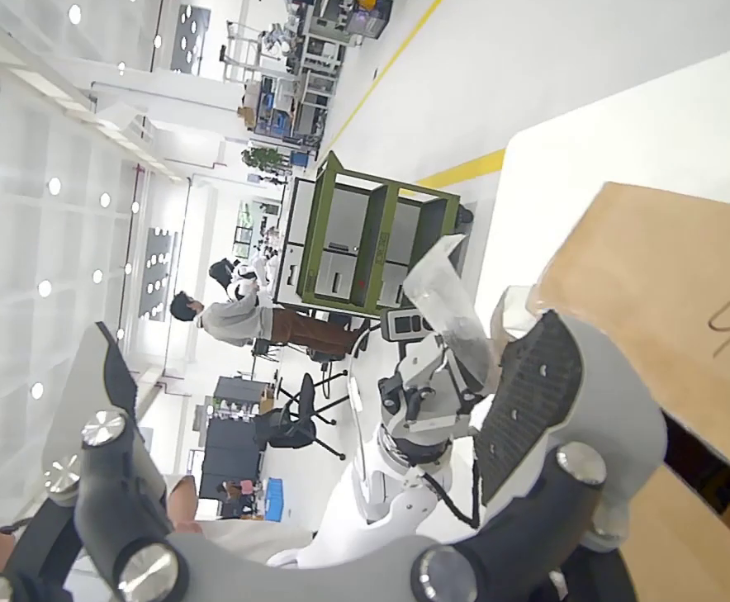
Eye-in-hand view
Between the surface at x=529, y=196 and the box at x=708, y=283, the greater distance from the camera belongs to the surface at x=529, y=196.
